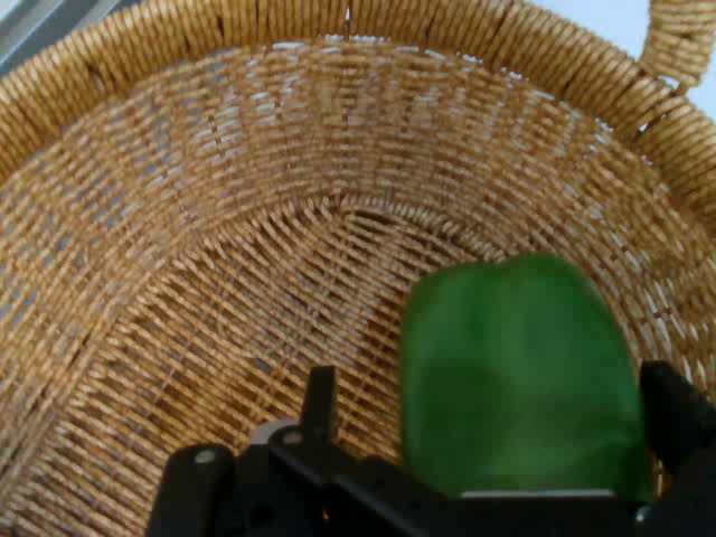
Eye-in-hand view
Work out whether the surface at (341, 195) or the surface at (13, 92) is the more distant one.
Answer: The surface at (341, 195)
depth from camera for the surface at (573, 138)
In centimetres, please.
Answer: 21.5 centimetres
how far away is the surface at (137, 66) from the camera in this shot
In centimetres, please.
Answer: 21.2 centimetres
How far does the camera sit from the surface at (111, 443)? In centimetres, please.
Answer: 22.8 centimetres
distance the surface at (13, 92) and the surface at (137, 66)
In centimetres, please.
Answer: 3.6 centimetres
